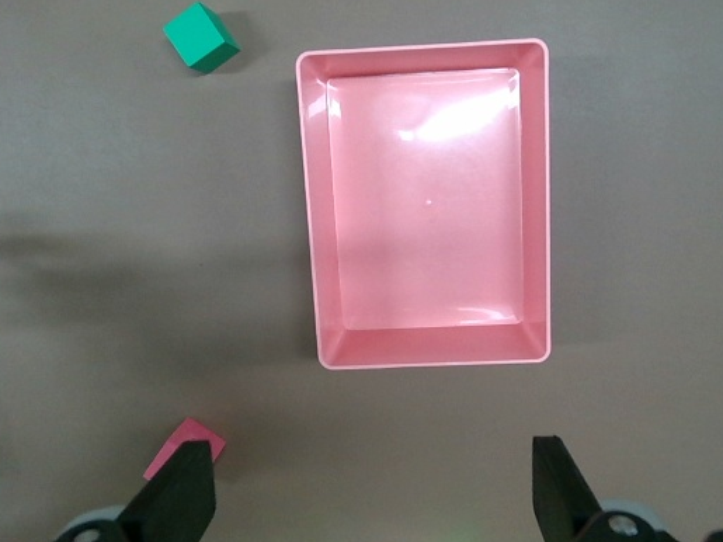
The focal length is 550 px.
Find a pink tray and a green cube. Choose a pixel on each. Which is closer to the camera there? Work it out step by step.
Pink tray: at (426, 139), depth ~ 62.3 cm
Green cube: at (198, 34), depth ~ 56.6 cm
Comparison: 56.6 < 62.3
Answer: green cube
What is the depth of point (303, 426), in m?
0.690
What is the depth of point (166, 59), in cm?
61.9
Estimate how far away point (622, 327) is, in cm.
65.1
